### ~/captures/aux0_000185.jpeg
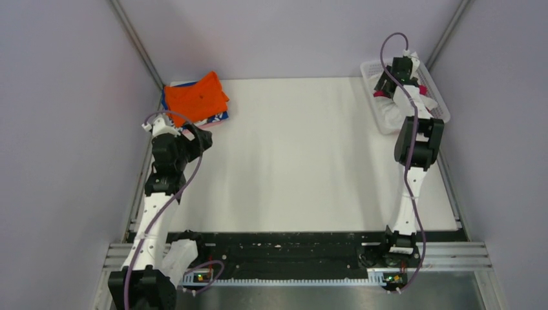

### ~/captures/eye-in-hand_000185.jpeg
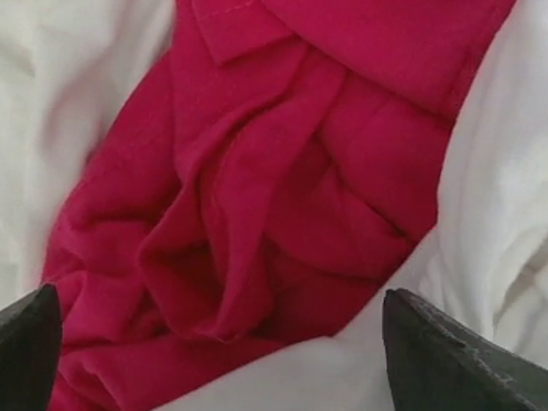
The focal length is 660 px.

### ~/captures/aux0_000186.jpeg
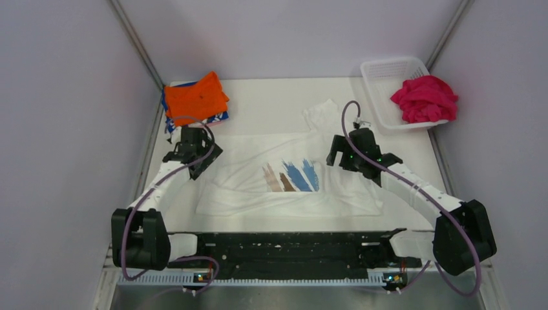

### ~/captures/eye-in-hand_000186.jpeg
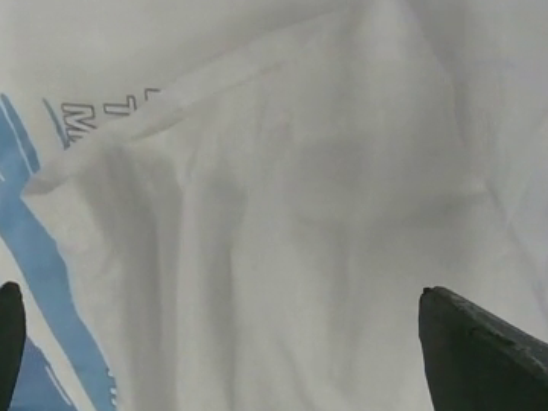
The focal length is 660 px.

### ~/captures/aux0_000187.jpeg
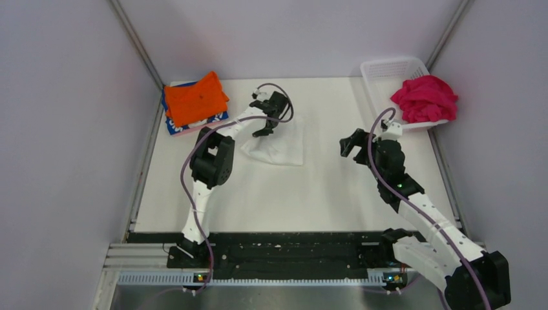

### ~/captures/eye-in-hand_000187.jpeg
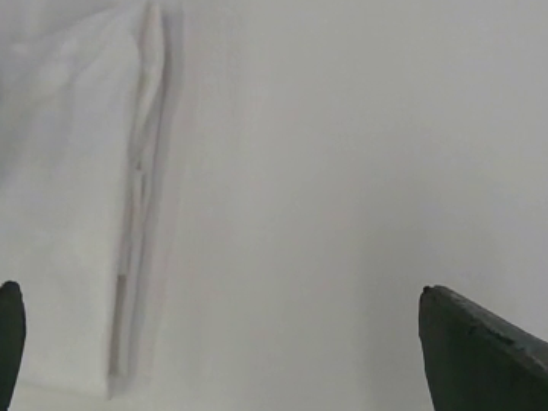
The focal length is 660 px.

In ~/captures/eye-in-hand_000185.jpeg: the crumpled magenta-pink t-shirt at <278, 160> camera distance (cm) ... 16.9
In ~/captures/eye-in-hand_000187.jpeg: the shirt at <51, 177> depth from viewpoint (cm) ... 40.2
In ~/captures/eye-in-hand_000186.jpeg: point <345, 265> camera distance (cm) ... 22.3
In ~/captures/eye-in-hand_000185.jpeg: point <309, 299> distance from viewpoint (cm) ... 17.3
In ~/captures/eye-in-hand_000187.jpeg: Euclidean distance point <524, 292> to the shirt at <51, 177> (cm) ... 27.7
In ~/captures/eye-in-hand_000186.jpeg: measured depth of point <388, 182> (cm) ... 21.5
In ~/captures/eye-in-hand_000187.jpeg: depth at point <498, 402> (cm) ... 10.7
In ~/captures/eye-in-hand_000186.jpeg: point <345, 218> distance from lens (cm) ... 22.0
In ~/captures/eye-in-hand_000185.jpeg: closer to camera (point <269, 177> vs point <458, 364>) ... point <458, 364>
